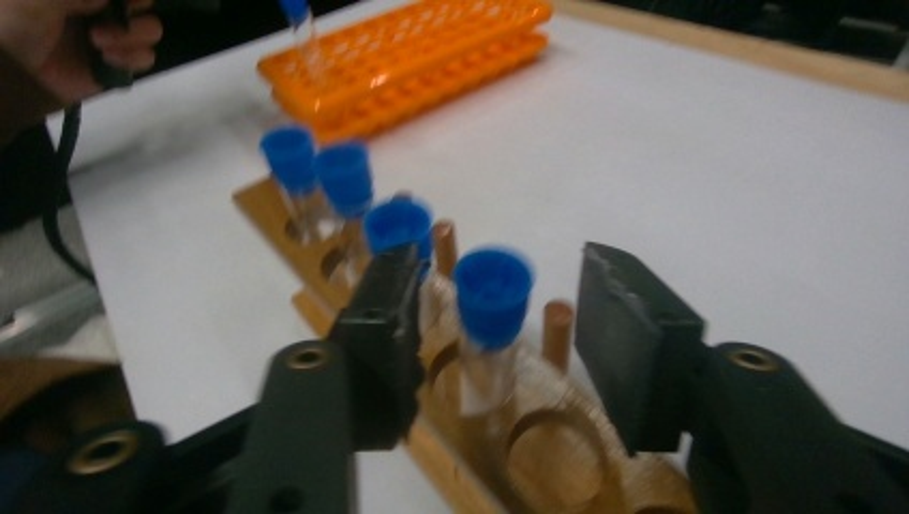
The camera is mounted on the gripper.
How far from the camera would you say the test tube @ [288, 148] is? Answer in a sentence. Answer: It's 144mm away.
Tell me how wide the blue cap @ [494, 275] is. Answer in a sentence. Answer: I'd estimate 14mm.
Measure longest side of the blue cap @ [494, 275]. Tell me briefly. Answer: Roughly 21mm.
